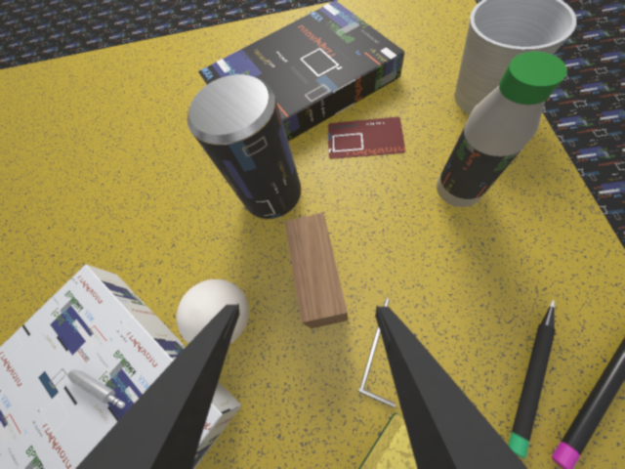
> How much more remote from the camera is the point at (412, 200) than the plug at (94, 387)?
A. 39 cm B. 23 cm C. 13 cm D. 8 cm
D. 8 cm
> Give me the range from the camera to the can at (247, 143).
A. 19 cm B. 35 cm
A. 19 cm
> How far away does the ball at (208, 306) sit from the point where this was shot?
A. 20 cm B. 11 cm
A. 20 cm
> At what distance from the camera does the block at (315, 272) appear?
A. 30 cm B. 21 cm
B. 21 cm
> How far off is the bottle at (499, 127) from whoever took this picture?
A. 18 cm B. 12 cm C. 29 cm
A. 18 cm
> Using depth, how far is the bottle at (499, 127) from the pen at (533, 385)?
A. 5 cm B. 3 cm C. 10 cm D. 18 cm
D. 18 cm
